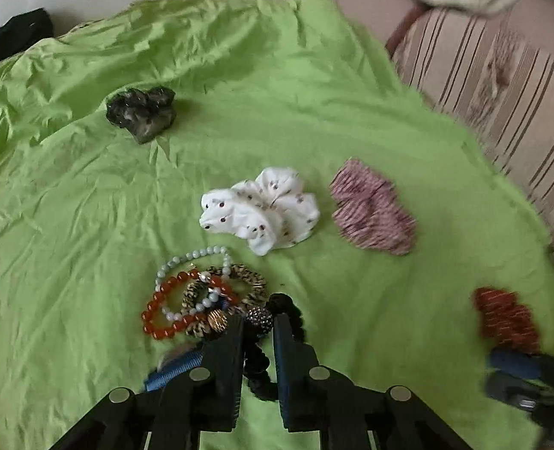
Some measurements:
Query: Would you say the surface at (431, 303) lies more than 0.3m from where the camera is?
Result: nope
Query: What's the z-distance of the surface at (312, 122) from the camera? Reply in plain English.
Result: The surface at (312, 122) sits 0.361m from the camera.
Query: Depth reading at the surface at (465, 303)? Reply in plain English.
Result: From the lens, the surface at (465, 303) is about 0.190m away.
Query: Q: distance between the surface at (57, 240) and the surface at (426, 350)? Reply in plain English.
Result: The surface at (57, 240) and the surface at (426, 350) sit about 0.325m from each other.
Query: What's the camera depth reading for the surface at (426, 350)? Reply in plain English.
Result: The z-distance from the camera to the surface at (426, 350) is 0.160m.
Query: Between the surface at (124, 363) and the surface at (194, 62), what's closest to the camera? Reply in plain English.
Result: Depth-wise, of the surface at (124, 363) and the surface at (194, 62), the nearer is the surface at (124, 363).
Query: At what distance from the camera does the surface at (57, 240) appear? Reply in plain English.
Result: The surface at (57, 240) is at a depth of 0.177m.
